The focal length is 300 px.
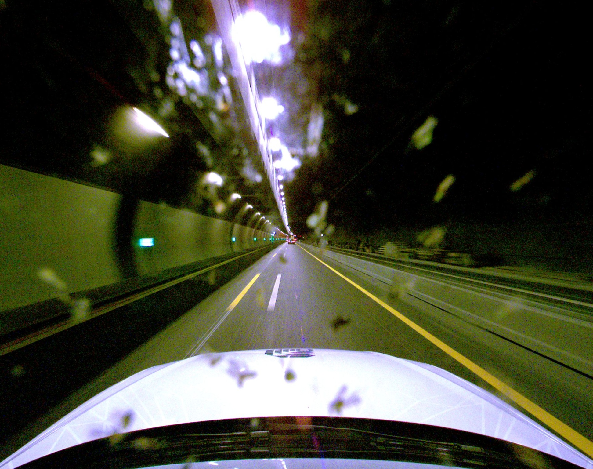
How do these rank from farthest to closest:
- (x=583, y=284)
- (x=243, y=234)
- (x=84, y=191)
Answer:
(x=243, y=234) > (x=583, y=284) > (x=84, y=191)

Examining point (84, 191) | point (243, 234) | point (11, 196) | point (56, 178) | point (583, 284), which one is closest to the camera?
point (11, 196)

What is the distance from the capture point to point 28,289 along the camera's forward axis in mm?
6432

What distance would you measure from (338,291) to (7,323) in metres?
7.27

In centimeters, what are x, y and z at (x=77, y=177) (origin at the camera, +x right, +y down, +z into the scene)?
(-602, -153, 788)

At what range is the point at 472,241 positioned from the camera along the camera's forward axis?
17.9 m

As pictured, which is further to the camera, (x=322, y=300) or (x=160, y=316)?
(x=322, y=300)

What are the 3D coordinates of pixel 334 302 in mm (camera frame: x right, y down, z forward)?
(891, 1600, 7095)

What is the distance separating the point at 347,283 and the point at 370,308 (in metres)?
3.52

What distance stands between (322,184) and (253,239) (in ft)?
59.9

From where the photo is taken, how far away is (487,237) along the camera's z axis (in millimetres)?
16555

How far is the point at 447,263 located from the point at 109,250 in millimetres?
17243

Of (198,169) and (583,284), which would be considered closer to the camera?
(583,284)

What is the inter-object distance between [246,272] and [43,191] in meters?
7.88

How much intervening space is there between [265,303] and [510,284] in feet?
27.6

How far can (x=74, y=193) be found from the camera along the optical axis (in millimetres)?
7963

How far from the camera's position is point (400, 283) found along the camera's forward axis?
8.83m

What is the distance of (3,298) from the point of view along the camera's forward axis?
5853 millimetres

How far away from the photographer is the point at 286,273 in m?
12.9

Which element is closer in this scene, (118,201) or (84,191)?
(84,191)

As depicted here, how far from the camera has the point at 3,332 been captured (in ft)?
15.0

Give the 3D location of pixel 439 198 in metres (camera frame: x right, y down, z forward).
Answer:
(9.41, -2.37, 20.03)

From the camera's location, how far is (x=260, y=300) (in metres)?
7.29
